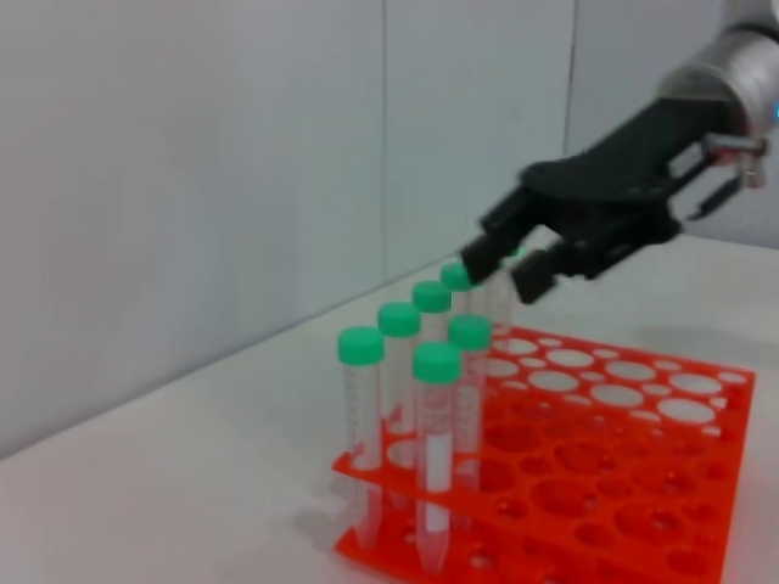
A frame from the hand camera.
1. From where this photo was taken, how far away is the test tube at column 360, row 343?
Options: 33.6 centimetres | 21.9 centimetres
33.6 centimetres
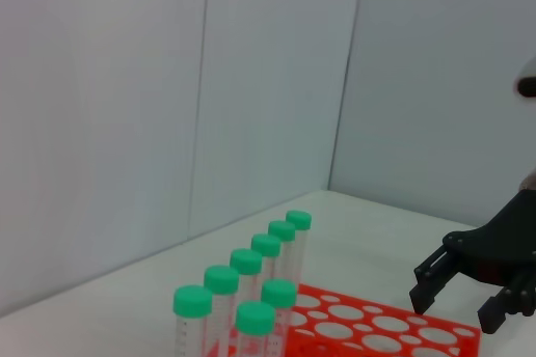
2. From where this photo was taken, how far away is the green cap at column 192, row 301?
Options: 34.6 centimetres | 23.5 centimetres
34.6 centimetres
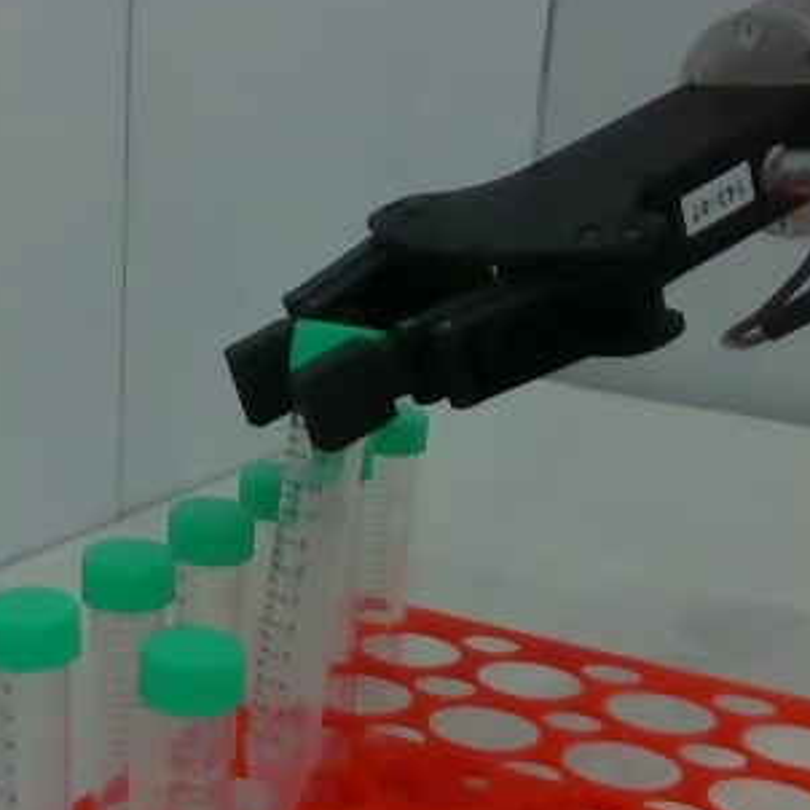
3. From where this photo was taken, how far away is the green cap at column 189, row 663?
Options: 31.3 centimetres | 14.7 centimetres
31.3 centimetres
